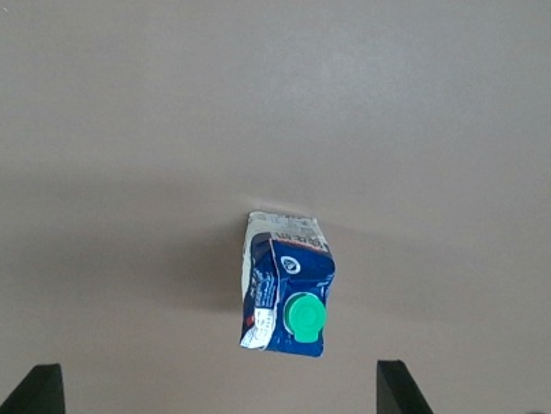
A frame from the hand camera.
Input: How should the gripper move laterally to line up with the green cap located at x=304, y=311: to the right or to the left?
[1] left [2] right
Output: 2
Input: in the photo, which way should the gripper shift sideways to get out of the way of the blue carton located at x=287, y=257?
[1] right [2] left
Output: 2
